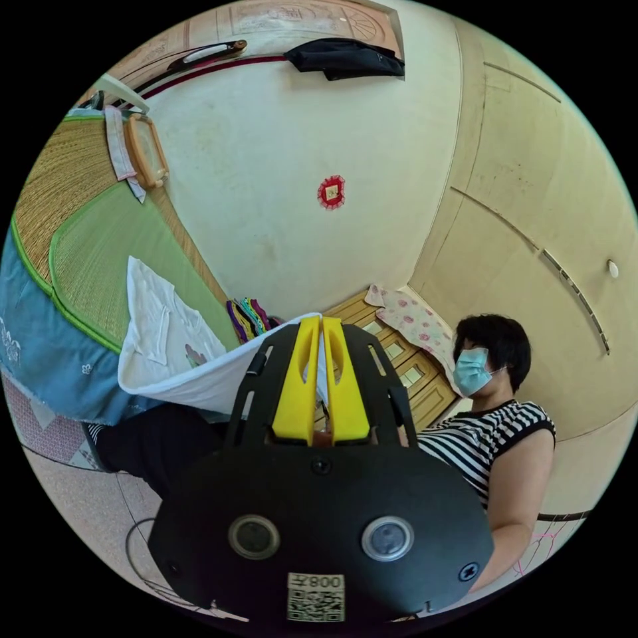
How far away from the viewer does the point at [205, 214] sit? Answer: About 1175 millimetres.
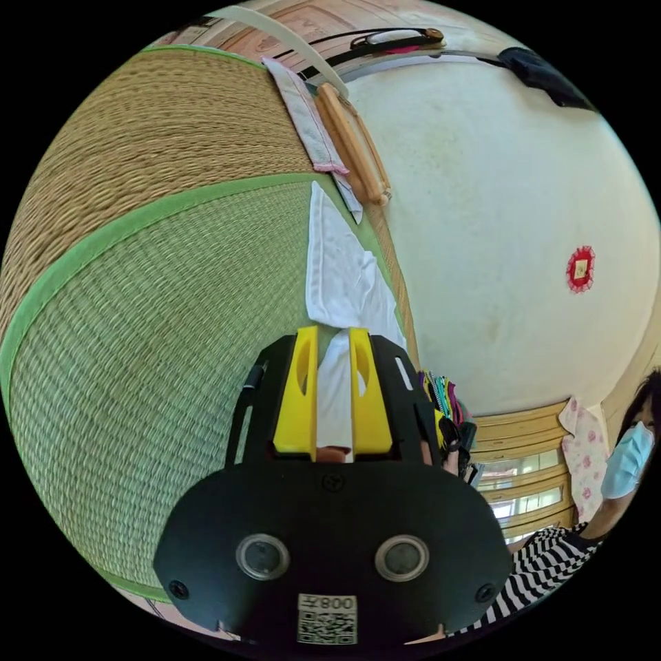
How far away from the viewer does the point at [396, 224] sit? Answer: About 1000 millimetres.
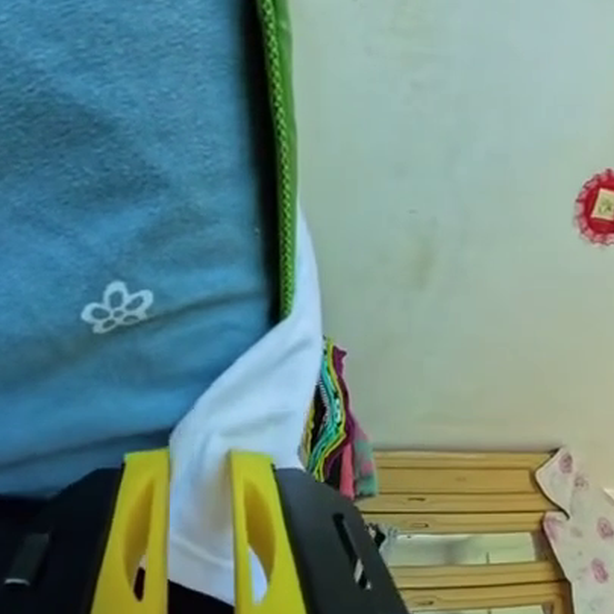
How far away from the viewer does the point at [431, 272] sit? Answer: About 1881 millimetres.
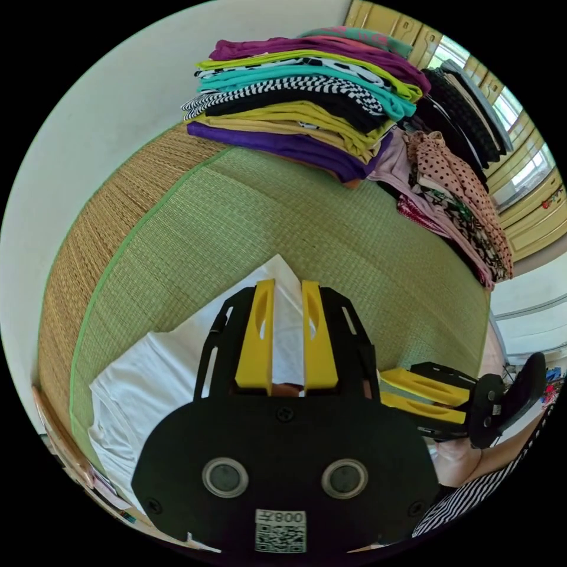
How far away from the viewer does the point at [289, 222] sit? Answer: About 279 millimetres.
